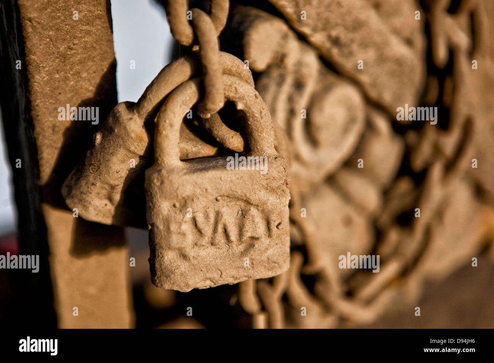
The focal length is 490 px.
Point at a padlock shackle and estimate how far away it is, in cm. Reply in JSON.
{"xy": [192, 98], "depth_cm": 13.6}
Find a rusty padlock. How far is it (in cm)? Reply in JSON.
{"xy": [216, 200], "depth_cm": 14.4}
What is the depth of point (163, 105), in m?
0.139
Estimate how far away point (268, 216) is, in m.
0.148
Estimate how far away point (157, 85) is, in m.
0.138
